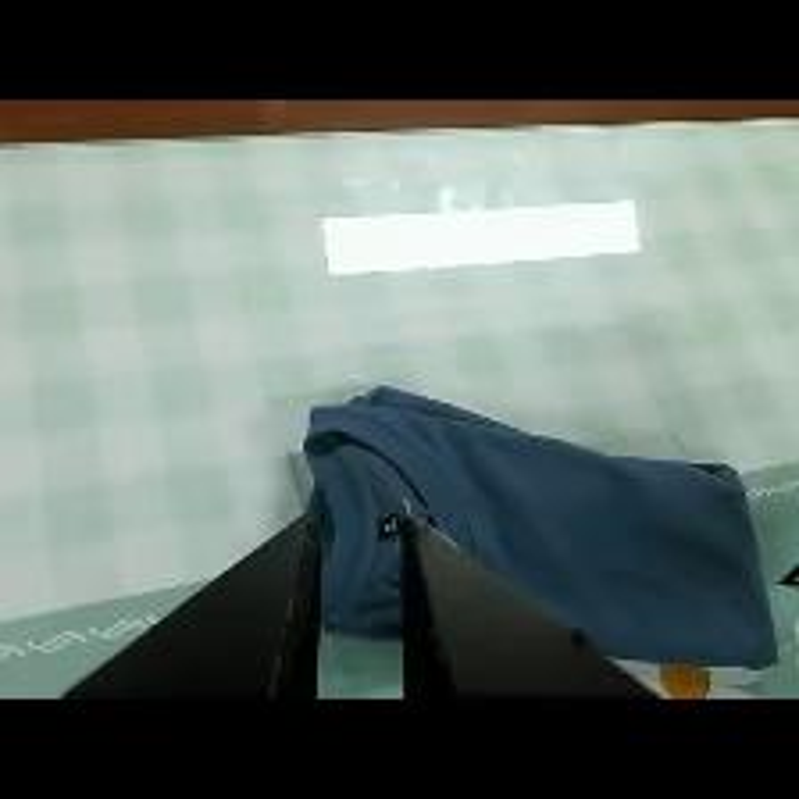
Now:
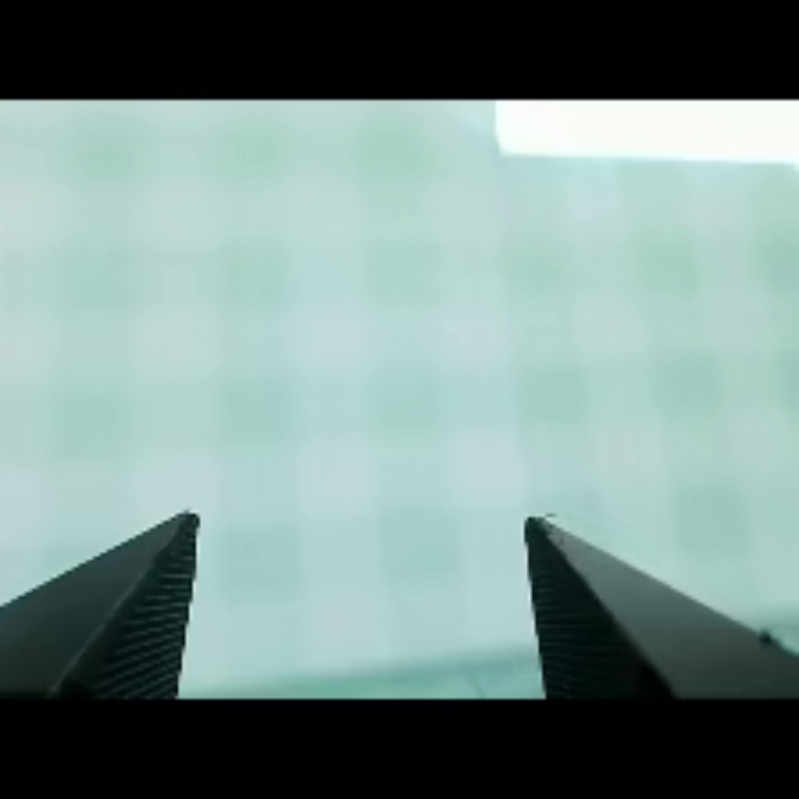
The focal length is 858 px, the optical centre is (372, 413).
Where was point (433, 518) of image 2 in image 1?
[199, 472]
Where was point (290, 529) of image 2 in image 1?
[89, 488]
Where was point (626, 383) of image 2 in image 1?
[339, 369]
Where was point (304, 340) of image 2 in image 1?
[93, 360]
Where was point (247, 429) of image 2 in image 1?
[52, 423]
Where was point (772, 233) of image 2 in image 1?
[440, 265]
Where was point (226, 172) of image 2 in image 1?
[27, 255]
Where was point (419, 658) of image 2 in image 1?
[195, 568]
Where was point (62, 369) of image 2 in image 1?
out of view
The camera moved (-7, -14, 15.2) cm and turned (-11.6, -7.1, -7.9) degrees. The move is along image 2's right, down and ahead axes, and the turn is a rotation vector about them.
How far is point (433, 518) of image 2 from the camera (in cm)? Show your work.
Same point in image 1: (199, 472)
Lens distortion: small
With the camera's turn undone = (199, 472) rotated by (11.6, 7.1, 7.9) degrees = (312, 281)
Disparity in y = 281 − 518 = -237 px
Pixels from centre = 281 − 413 = -132 px
Depth = (focal length × move down − pixels from centre × move ahead) ÷ disparity = (858 × (-14) − (-132) × 15.2) ÷ (-237) = (-12012 − (-2006.4)) ÷ (-237) = -10005.6 ÷ (-237) = 42.2 cm
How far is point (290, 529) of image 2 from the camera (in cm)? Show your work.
Same point in image 1: (89, 488)
Lens distortion: small
With the camera's turn undone = (89, 488) rotated by (11.6, 7.1, 7.9) degrees = (206, 283)
Disparity in y = 283 − 529 = -246 px
Pixels from centre = 283 − 413 = -130 px
Depth = (focal length × move down − pixels from centre × move ahead) ÷ disparity = (858 × (-14) − (-130) × 15.2) ÷ (-246) = (-12012 − (-1976)) ÷ (-246) = -10036 ÷ (-246) = 40.8 cm
